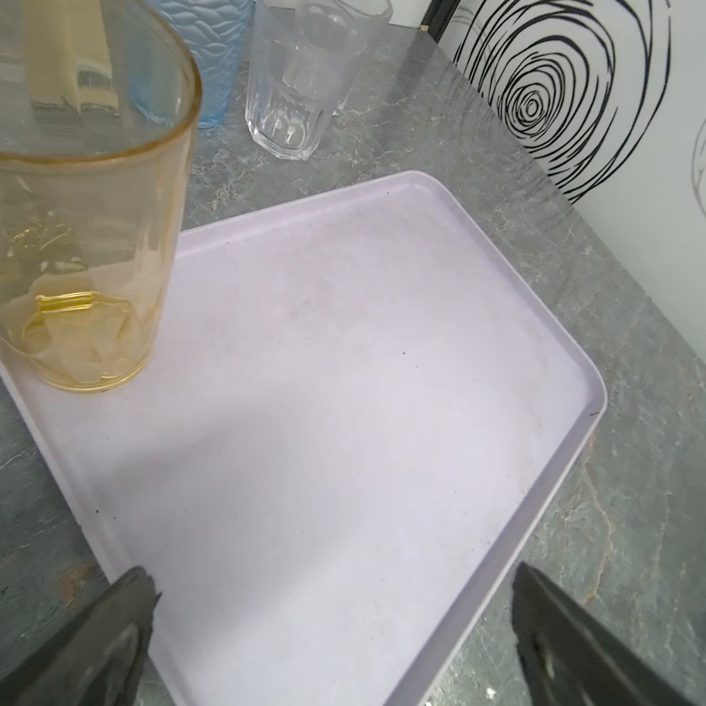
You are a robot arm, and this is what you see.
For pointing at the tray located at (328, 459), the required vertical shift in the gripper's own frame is down.
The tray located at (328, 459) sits 138mm from the gripper's fingertips.
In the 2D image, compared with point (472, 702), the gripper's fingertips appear higher.
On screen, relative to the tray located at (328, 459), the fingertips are lower.
